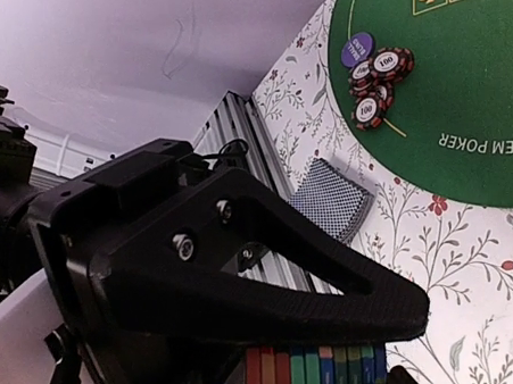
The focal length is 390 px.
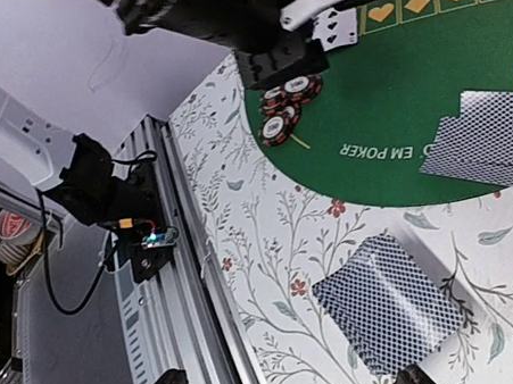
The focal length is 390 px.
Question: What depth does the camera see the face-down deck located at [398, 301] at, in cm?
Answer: 23.8

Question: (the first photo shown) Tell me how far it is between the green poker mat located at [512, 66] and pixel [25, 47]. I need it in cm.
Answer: 63.7

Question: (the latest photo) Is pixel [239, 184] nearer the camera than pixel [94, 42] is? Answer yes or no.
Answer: Yes

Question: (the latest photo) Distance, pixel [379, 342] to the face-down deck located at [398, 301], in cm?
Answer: 3.0

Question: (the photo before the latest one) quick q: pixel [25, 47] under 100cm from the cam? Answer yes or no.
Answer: Yes

